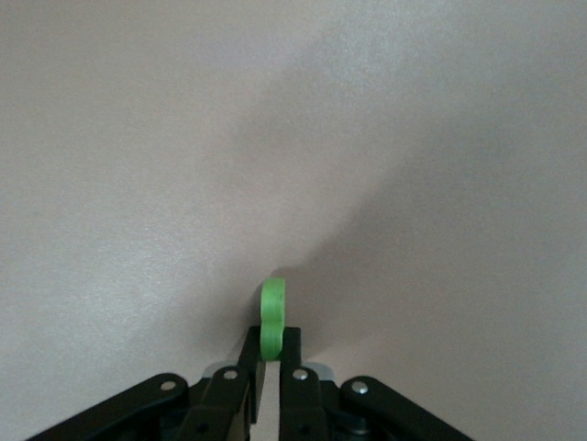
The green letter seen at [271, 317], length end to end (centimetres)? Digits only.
3.3
